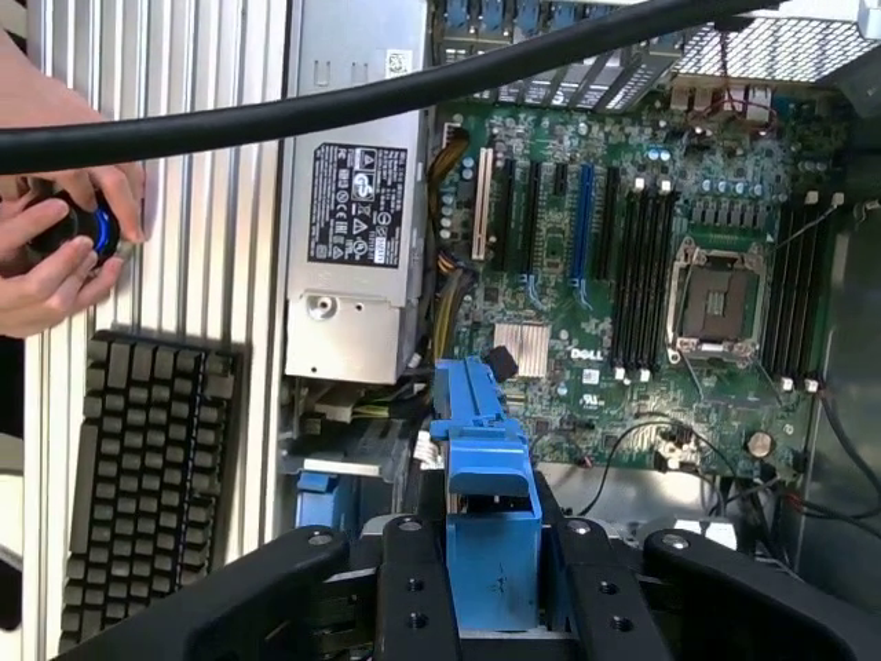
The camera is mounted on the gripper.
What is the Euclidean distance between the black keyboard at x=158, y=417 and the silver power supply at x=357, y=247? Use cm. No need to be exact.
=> 27 centimeters
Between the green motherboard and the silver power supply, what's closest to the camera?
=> The silver power supply
